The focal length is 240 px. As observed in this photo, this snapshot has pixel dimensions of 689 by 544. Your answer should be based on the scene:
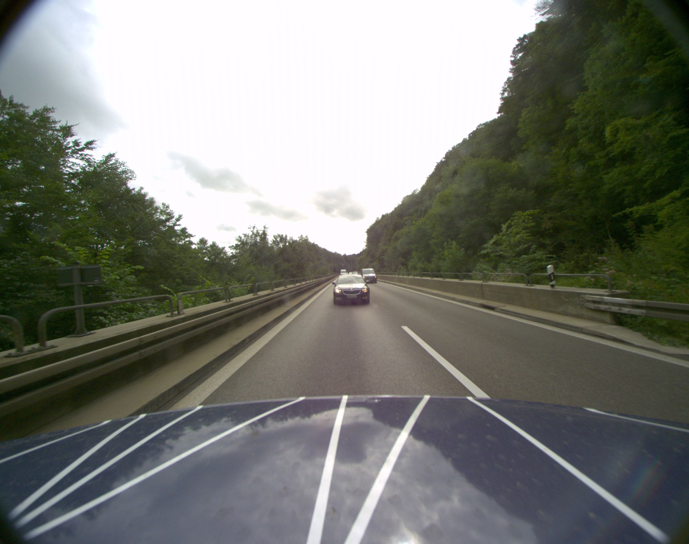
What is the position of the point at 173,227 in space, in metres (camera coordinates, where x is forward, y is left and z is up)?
(16.46, 11.74, 3.19)

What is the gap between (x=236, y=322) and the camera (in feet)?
20.3

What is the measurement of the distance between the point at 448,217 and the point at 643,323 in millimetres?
25309

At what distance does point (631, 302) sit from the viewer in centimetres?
537

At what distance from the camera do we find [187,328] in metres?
4.51

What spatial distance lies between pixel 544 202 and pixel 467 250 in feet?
24.0

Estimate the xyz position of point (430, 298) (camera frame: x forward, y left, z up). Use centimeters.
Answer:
(1318, -459, -132)

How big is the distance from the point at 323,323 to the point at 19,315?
8.29 metres

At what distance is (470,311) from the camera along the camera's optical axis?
30.2ft

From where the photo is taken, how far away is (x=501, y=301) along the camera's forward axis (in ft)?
30.1

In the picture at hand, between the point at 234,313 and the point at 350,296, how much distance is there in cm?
589

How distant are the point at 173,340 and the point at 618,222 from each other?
80.2 feet

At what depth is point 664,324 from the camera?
14.7 feet

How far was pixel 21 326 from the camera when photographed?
273 inches

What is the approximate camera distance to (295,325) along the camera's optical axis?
7.94 meters

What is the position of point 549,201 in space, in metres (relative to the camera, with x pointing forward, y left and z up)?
(20.40, -17.13, 6.15)

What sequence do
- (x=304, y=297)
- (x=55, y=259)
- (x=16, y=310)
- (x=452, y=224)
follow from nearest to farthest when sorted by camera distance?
(x=16, y=310) < (x=55, y=259) < (x=304, y=297) < (x=452, y=224)

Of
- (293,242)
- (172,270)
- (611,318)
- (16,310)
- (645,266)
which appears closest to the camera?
(611,318)

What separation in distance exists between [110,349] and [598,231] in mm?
23596

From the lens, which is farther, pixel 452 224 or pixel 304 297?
pixel 452 224

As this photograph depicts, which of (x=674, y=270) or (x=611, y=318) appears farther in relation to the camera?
(x=674, y=270)

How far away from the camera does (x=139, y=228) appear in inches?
531
